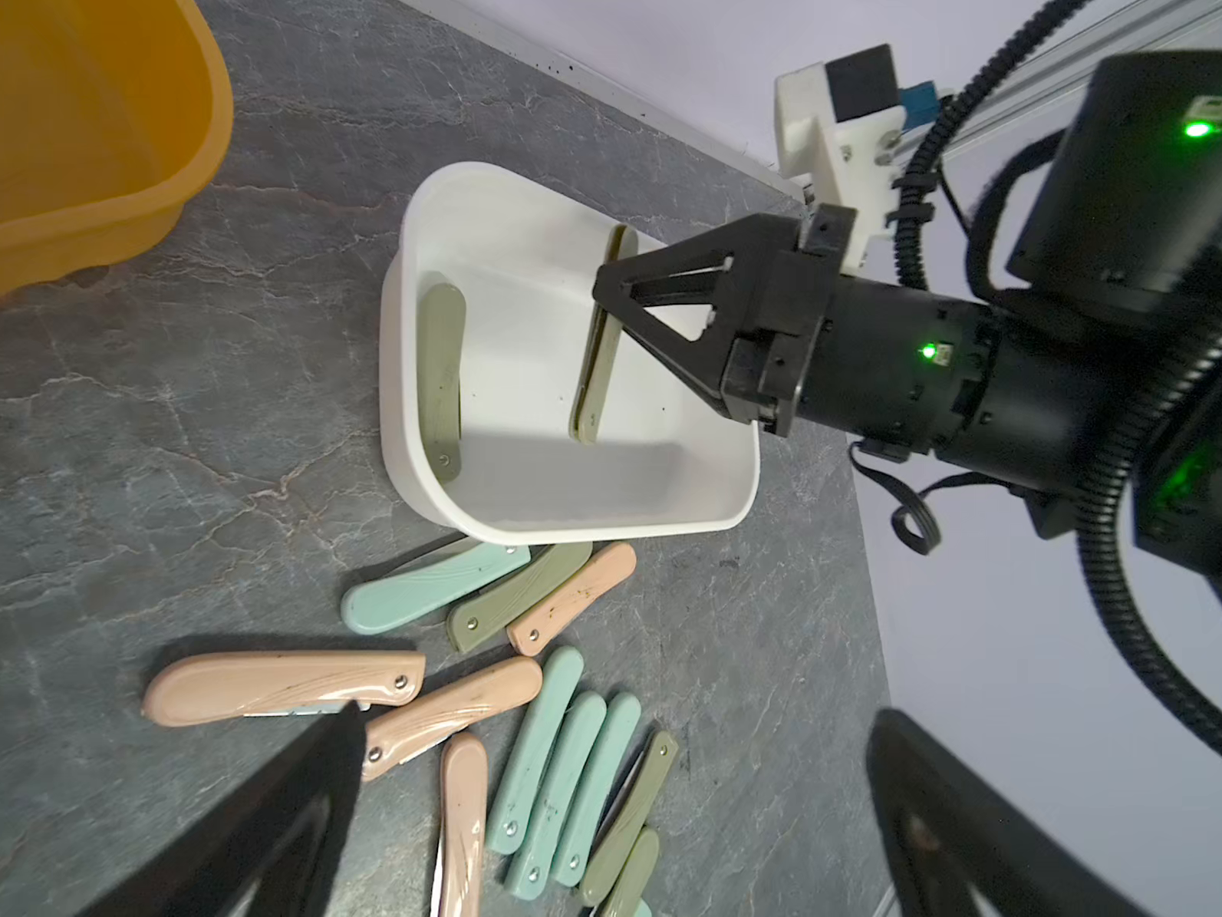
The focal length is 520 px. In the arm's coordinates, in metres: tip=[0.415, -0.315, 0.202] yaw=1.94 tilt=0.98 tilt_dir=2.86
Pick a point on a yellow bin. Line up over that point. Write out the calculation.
Yellow bin: pixel (43, 113)
Spot straight below the gripper: (327, 661)
Error right in the image ≈ -0.117 m
Error up in the image ≈ 0.185 m
Image right, in the arm's axes = (cos(yaw), sin(yaw)) = (cos(1.94), sin(1.94)) = (-0.361, 0.933)
Image up, in the arm's axes = (-sin(yaw), cos(yaw)) = (-0.933, -0.361)
Move = error right × image right + error up × image up = -0.117 × (-0.361, 0.933) + 0.185 × (-0.933, -0.361) = (-0.130, -0.176) m
Goal = tip + move = (0.415, -0.315) + (-0.130, -0.176) = (0.285, -0.491) m
Length of the move = √((-0.130)² + (-0.176)²) = 0.219 m
Lined up before moving (within 0.02 m)? 0.219 ≥ 0.02, so no
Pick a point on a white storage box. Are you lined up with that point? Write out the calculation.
White storage box: pixel (498, 237)
Spot straight below the gripper: (327, 661)
Error right in the image ≈ 0.056 m
Error up in the image ≈ 0.202 m
Image right, in the arm's axes = (cos(yaw), sin(yaw)) = (cos(1.94), sin(1.94)) = (-0.361, 0.933)
Image up, in the arm's axes = (-sin(yaw), cos(yaw)) = (-0.933, -0.361)
Move = error right × image right + error up × image up = 0.056 × (-0.361, 0.933) + 0.202 × (-0.933, -0.361) = (-0.209, -0.021) m
Goal = tip + move = (0.415, -0.315) + (-0.209, -0.021) = (0.206, -0.336) m
Length of the move = √((-0.209)² + (-0.021)²) = 0.210 m
Lined up (within 0.02 m)? 0.210 ≥ 0.02, so no
